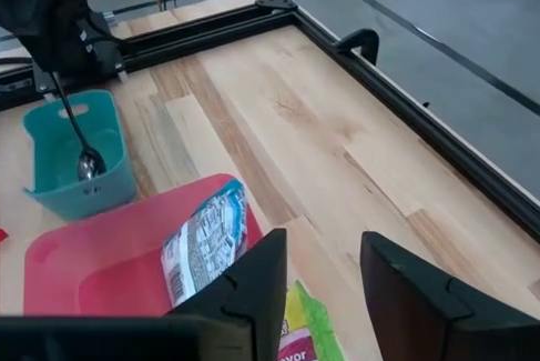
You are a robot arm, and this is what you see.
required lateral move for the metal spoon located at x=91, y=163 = left
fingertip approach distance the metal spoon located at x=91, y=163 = 0.297m
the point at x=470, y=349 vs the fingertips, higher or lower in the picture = lower
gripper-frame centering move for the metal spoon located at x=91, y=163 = left 0.240m; down 0.067m
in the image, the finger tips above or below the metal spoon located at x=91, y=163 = below
